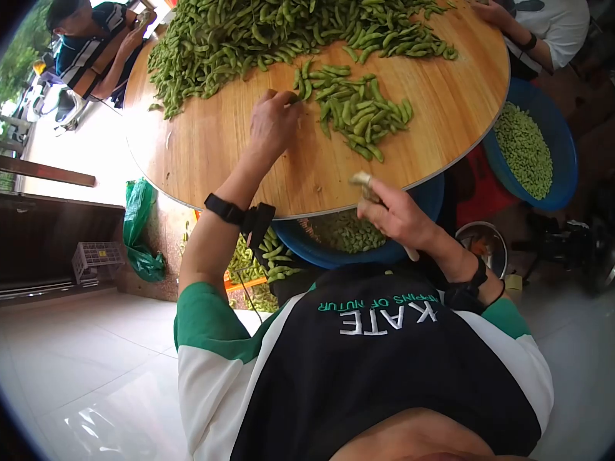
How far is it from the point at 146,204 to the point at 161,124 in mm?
1236

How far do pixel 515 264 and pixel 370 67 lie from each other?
1331 mm

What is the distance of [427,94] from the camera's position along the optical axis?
34.7cm

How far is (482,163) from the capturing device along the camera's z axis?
0.594 metres

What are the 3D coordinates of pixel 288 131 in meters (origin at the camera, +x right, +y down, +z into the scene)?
(-0.030, -0.149, 0.334)

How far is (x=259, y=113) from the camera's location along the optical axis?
0.316 meters

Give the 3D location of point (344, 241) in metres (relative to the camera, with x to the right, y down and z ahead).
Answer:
(0.091, 0.027, 0.588)

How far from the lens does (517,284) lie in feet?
2.848

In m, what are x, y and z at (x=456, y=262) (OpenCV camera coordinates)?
(0.209, 0.048, 0.284)

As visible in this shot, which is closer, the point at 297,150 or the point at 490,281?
the point at 490,281

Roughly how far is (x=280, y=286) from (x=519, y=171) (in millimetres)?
784

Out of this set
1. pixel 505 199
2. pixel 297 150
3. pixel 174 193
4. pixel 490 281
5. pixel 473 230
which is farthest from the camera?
pixel 473 230

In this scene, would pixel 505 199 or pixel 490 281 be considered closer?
pixel 490 281

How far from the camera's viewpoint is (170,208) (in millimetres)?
1422

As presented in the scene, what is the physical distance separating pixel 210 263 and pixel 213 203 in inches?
3.37

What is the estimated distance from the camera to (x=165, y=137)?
17.92 inches

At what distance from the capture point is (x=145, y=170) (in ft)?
1.536

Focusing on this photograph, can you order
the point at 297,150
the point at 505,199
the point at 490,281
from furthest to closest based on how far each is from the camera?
the point at 505,199, the point at 297,150, the point at 490,281

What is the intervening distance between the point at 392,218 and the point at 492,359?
0.686 ft

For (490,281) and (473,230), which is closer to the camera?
(490,281)

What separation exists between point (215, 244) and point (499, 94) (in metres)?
0.615

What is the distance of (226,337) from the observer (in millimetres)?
230

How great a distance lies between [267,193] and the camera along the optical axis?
0.400m
